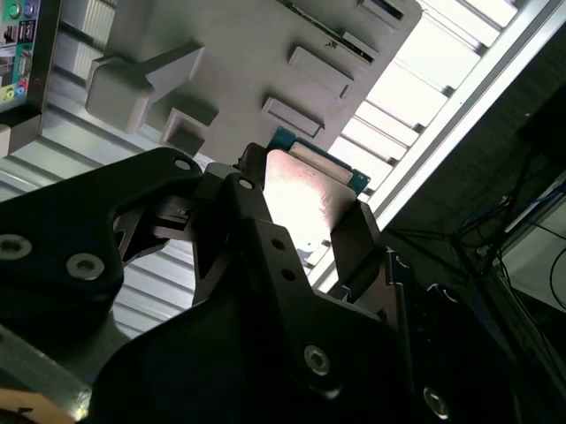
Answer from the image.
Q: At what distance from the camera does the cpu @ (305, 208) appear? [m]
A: 0.155 metres
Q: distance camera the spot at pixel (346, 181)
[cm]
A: 15.0 centimetres
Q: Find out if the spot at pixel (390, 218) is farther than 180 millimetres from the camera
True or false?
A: true
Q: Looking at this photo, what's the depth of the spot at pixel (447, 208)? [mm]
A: 1311 millimetres
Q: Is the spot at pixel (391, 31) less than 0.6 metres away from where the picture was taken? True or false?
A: true
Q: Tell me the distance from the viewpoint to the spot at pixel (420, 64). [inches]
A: 11.8 inches
